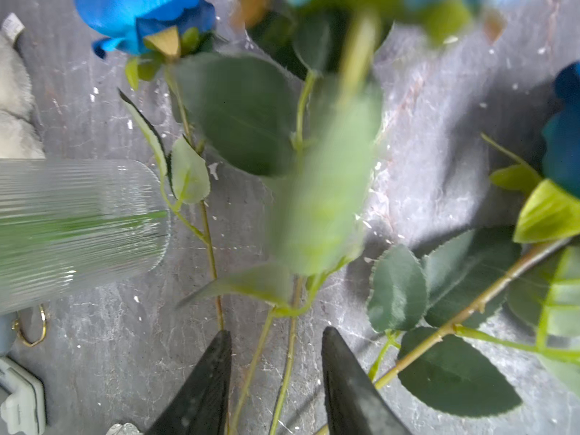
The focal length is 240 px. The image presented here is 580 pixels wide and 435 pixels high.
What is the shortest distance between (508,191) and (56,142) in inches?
13.87

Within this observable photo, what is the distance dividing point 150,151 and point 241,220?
94mm

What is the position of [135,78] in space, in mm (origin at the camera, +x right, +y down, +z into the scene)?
(-88, -74, 130)

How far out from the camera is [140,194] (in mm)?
169

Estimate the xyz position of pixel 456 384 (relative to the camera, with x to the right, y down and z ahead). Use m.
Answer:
(0.068, 0.064, 0.106)

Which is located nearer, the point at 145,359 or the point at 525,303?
the point at 525,303

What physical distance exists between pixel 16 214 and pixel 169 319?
0.397 ft

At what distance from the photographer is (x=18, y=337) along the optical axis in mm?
297

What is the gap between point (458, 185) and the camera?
0.118 metres

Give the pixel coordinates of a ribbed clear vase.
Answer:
[41,233]

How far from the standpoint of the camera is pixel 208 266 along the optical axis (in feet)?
0.574

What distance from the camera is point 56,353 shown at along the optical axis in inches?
10.51

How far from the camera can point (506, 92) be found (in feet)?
0.353

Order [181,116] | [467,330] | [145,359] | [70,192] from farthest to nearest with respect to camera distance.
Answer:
[145,359], [181,116], [70,192], [467,330]

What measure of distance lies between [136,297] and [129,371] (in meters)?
0.071

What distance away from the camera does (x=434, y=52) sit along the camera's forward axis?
0.114 meters

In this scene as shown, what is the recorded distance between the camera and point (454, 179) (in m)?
0.118

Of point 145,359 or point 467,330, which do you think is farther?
point 145,359
